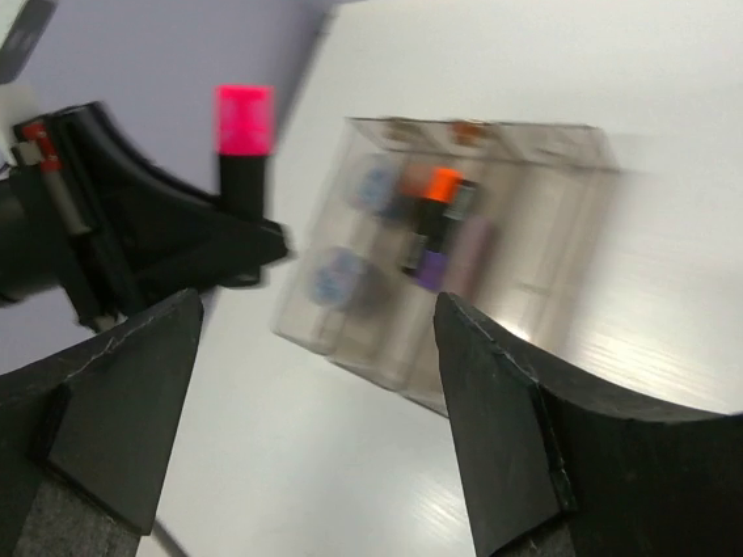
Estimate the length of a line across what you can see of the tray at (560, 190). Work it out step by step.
True size ≈ 24.1 cm
Opposite edges: (400, 393), (487, 122)
Size in pixels = sqrt((487 - 400)^2 + (393 - 122)^2) = 285 px
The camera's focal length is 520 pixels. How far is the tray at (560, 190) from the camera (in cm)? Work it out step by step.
Depth = focal length * true size / size in pixels = 520 * 24.1 / 285 = 44.0 cm
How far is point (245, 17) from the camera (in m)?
0.67
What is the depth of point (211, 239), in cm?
24.5
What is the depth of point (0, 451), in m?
0.06
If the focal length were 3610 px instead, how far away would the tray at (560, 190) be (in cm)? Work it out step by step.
Depth = focal length * true size / size in pixels = 3610 * 24.1 / 285 = 305.3 cm
